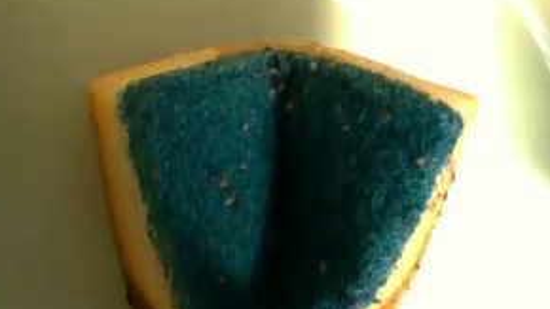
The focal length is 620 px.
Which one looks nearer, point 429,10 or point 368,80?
point 368,80

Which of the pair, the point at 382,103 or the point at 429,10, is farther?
the point at 429,10

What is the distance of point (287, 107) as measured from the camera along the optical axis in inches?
3.37

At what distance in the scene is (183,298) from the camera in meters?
0.08

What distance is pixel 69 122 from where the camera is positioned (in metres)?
0.10

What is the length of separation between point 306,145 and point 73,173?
3.9cm

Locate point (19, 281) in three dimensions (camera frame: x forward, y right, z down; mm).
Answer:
(96, -40, 20)

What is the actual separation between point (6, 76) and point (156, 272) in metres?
0.04

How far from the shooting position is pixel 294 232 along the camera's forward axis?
80mm

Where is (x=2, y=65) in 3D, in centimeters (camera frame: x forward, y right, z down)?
(8.9, -4.0, -1.3)

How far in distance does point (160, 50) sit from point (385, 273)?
0.05 metres

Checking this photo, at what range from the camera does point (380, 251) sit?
81 mm

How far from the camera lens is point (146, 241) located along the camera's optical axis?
0.260 feet

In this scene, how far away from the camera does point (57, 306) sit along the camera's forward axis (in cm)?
10.0

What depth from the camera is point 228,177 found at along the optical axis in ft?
0.27

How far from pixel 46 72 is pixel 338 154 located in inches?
1.82

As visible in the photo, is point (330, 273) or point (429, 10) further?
point (429, 10)

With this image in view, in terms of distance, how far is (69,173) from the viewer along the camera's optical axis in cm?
9.7

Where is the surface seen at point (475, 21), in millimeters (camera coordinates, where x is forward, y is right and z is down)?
(134, 43, -29)

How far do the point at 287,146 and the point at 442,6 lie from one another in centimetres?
6.3
